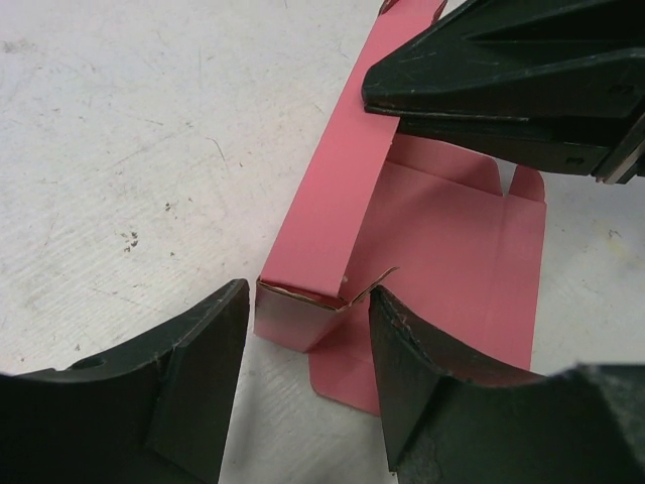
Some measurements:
i need the depth for point (236, 40)
A: 56 in
B: 19 in
C: 11 in
D: 32 in
Answer: C
depth from camera for point (444, 33)
A: 2 in
B: 5 in
Answer: B
Give me the depth of point (263, 93).
A: 10 in
B: 7 in
C: 3 in
D: 5 in
Answer: A
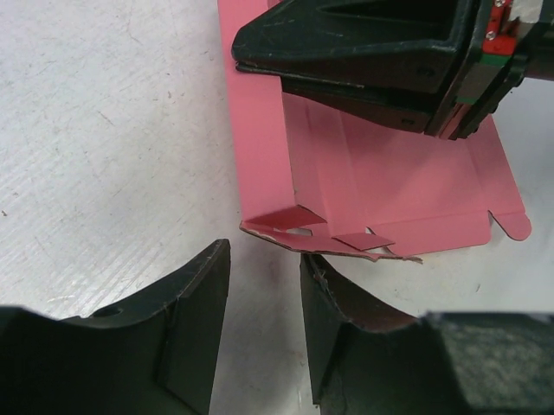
i need the depth for point (402, 260)
A: 8 in
B: 13 in
Answer: A
depth from camera for point (534, 298)
A: 8 in
B: 3 in
C: 5 in
D: 2 in
Answer: A
Give me the depth of point (404, 280).
A: 2 in
B: 8 in
C: 1 in
D: 4 in
Answer: B
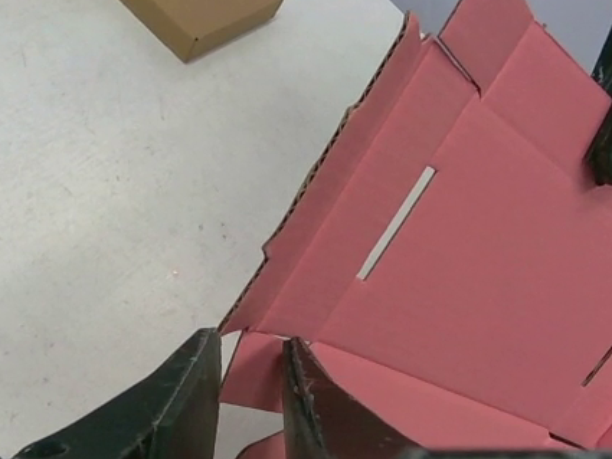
i need the depth for point (359, 182)
A: 3 in
B: 6 in
C: 10 in
Answer: B
depth from camera for point (244, 82)
A: 43 in
B: 29 in
C: 64 in
D: 19 in
Answer: D
Give me the depth of point (429, 337).
A: 13 in
B: 7 in
Answer: B
